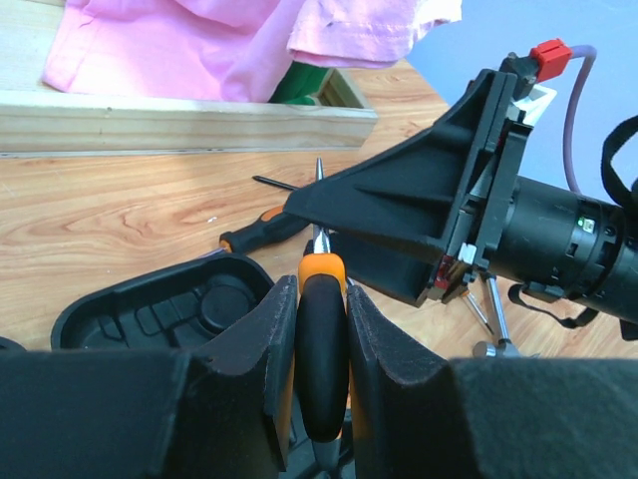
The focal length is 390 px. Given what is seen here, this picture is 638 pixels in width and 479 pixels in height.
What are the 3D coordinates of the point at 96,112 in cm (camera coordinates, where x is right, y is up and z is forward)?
(-17.9, 10.2, 30.2)

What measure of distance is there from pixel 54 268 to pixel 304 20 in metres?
0.24

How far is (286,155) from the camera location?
0.44m

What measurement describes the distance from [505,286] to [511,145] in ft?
1.05

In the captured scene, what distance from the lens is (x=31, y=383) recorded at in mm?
32

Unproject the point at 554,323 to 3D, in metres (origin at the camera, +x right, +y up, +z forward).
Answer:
(0.275, -0.097, 0.462)

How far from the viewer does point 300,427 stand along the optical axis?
26.4 centimetres

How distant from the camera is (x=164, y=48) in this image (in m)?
0.45

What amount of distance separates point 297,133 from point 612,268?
32.5cm

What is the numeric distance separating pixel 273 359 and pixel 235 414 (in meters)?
0.03

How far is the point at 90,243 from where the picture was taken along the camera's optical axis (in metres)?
0.29

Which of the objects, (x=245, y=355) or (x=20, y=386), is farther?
(x=245, y=355)

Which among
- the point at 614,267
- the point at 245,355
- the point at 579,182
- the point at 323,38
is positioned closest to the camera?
the point at 245,355

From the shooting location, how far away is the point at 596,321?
0.50 metres

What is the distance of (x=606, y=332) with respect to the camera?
19.47 inches

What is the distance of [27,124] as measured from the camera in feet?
0.94

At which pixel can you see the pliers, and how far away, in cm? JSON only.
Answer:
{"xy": [322, 299], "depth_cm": 13.3}

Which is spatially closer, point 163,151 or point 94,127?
point 94,127
